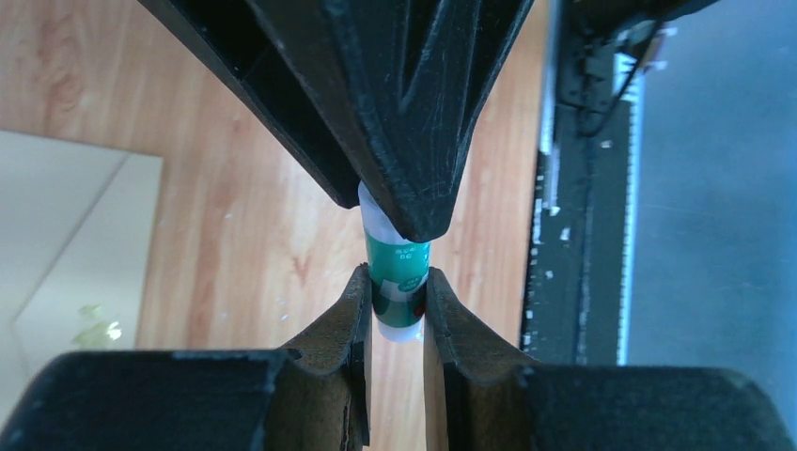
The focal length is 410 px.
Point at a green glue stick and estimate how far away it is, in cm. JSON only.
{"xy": [397, 256], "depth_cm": 11.0}
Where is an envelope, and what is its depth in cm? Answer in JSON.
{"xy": [78, 188], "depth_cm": 24.9}
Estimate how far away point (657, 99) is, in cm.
45.0
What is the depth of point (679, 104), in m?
0.464
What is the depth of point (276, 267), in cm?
29.4
